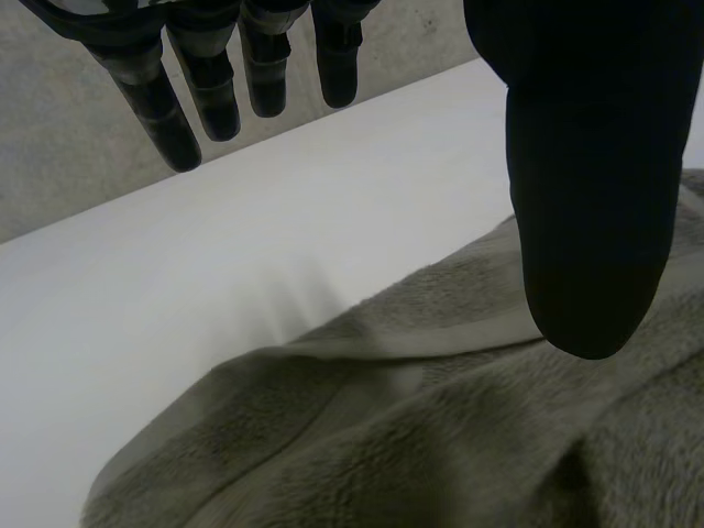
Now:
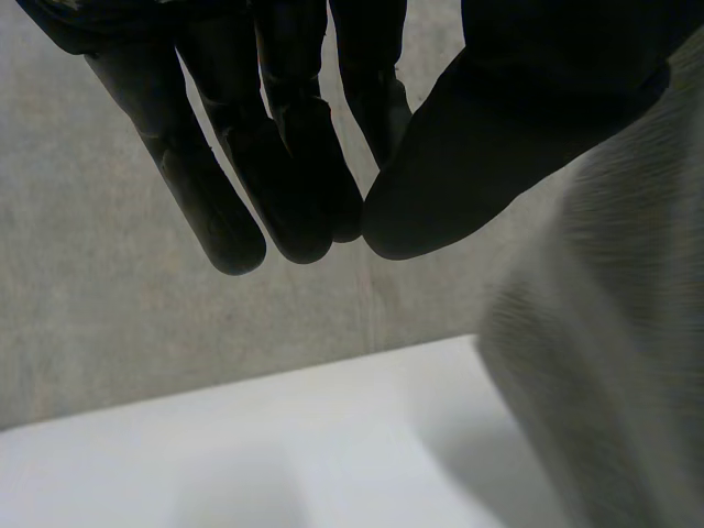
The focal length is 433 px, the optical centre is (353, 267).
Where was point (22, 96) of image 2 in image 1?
out of view
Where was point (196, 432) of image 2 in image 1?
[163, 210]
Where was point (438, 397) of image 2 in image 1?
[391, 132]
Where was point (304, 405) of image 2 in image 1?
[263, 168]
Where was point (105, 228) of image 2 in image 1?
out of view
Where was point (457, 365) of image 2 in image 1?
[406, 108]
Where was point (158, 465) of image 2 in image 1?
[135, 237]
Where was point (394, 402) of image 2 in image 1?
[349, 145]
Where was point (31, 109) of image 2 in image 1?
out of view
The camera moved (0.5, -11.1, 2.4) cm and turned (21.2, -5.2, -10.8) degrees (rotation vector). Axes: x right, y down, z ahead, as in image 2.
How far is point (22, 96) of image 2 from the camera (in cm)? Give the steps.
Same point in image 1: out of view, so can't triangulate
Depth ≈ 51.7 cm
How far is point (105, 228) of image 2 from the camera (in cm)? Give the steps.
Same point in image 1: out of view, so can't triangulate
Depth ≈ 56.8 cm
